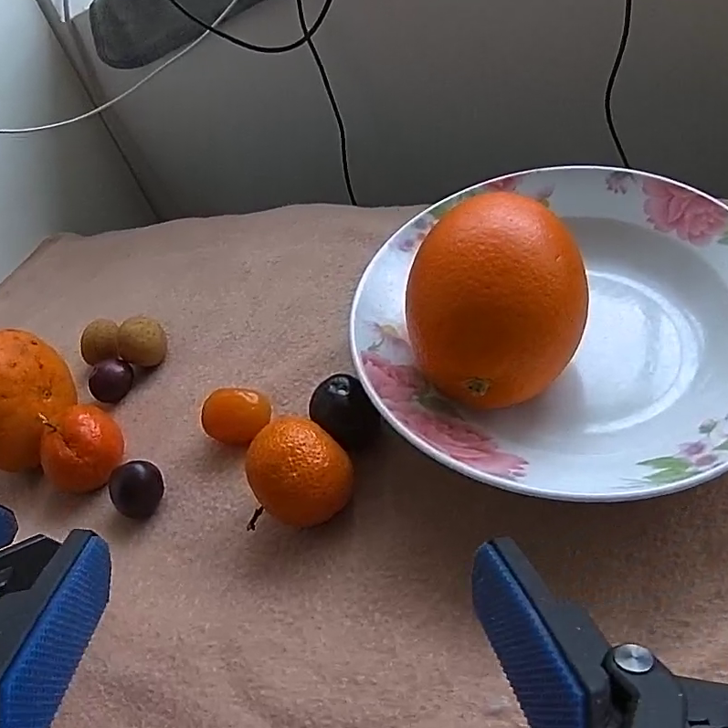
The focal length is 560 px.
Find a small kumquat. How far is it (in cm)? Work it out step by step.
Pixel: (235, 416)
Opposite edges: (231, 447), (239, 387)
Apparent size = √((239 − 231)² + (447 − 387)²) = 61 px
Actual size ≈ 2.4 cm
Depth = focal length × actual size ÷ apparent size = 560 × 2.4 ÷ 61 = 22.0 cm
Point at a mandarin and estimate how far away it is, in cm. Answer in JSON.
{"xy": [82, 448], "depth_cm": 23.2}
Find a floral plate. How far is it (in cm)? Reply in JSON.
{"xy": [703, 338], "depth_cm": 16.9}
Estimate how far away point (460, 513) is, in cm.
17.5
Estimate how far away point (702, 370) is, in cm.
16.1
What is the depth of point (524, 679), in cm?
8.0
